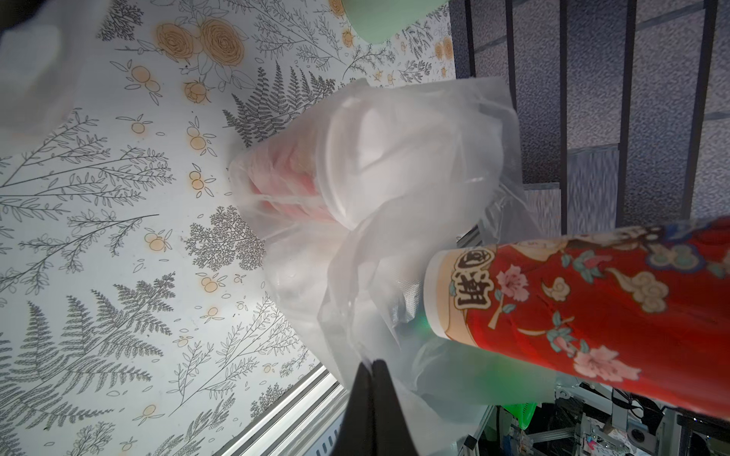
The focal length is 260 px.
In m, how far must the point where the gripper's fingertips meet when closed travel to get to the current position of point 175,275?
0.23

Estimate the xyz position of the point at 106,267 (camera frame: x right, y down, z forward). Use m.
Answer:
(-0.212, 0.031, 0.207)

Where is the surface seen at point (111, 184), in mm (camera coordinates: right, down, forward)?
(-208, -32, 207)

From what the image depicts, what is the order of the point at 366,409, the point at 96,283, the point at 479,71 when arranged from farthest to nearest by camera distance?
1. the point at 479,71
2. the point at 96,283
3. the point at 366,409

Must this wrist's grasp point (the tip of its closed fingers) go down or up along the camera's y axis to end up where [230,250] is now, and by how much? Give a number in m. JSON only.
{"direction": "up", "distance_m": 0.027}

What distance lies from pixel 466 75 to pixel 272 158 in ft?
2.01

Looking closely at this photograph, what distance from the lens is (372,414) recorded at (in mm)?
69

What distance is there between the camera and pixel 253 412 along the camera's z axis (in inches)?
11.69

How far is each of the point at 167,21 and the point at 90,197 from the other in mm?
156

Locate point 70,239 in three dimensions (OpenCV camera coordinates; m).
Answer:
(-0.225, 0.009, 0.193)

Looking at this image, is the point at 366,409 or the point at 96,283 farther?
the point at 96,283

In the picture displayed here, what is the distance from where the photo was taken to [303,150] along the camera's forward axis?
0.520 ft

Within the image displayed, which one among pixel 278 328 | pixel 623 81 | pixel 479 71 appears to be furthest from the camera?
pixel 479 71

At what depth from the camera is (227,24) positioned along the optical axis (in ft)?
0.84

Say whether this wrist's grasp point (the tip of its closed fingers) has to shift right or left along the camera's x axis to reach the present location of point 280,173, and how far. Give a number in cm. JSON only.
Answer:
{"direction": "left", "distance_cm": 6.3}

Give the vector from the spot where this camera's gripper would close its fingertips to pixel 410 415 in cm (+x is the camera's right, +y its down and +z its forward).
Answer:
(2.0, 3.6, 2.9)

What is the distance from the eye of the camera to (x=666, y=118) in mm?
431

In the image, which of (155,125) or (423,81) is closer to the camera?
(155,125)

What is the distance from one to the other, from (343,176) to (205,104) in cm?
19.7

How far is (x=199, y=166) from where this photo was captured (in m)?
0.25

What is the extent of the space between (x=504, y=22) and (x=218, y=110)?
1.972ft

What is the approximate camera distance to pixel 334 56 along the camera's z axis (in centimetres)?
34.9

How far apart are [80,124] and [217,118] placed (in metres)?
0.10

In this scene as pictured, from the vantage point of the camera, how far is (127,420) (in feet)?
0.72

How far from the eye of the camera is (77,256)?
19.6cm

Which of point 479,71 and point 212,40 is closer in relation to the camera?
point 212,40

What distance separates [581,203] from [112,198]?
0.75 meters
